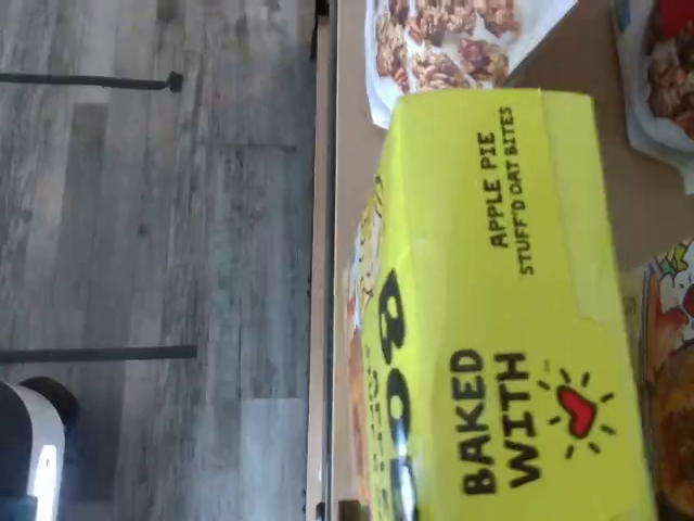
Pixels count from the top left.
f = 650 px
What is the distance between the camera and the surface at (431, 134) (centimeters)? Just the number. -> 14.8
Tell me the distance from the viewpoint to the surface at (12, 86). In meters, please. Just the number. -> 1.099
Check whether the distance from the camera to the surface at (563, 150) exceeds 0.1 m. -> yes
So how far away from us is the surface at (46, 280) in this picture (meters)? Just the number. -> 1.005
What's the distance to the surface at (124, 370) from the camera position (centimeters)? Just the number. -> 97.3
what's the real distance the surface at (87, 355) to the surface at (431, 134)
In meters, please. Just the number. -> 0.939
